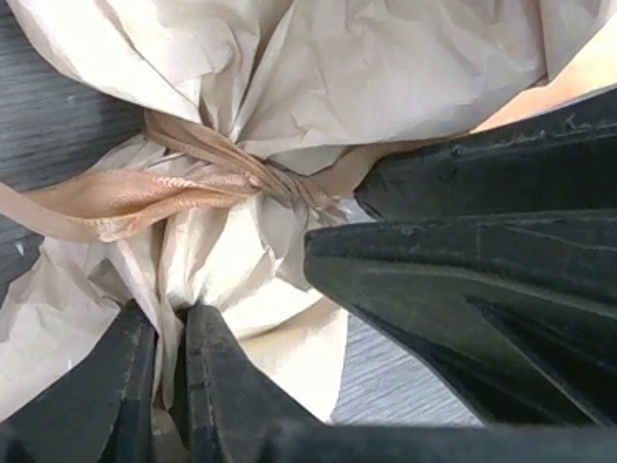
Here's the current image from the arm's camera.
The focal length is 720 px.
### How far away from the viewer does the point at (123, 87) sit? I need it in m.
0.132

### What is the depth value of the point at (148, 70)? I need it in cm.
13.1

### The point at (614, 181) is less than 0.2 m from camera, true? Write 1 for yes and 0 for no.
1

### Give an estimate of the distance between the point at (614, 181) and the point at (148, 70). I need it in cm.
8.1

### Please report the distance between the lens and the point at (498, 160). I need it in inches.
5.1

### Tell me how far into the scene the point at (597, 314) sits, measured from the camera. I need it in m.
0.098

